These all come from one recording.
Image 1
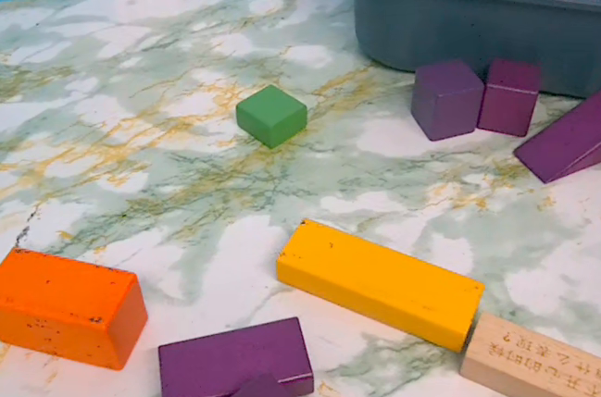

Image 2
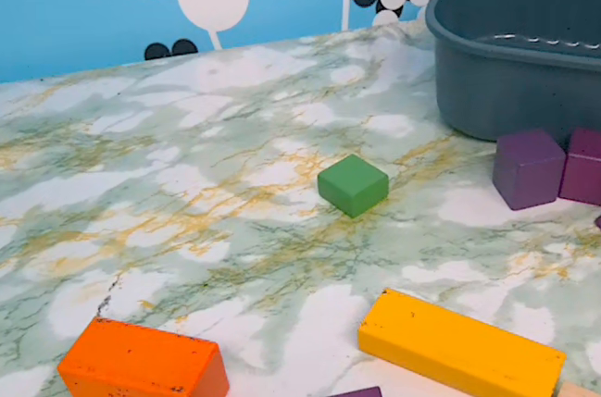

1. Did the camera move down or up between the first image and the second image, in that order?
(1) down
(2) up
(2) up
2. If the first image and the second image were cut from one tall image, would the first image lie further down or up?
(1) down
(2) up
(1) down
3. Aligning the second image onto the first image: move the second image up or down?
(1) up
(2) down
(1) up
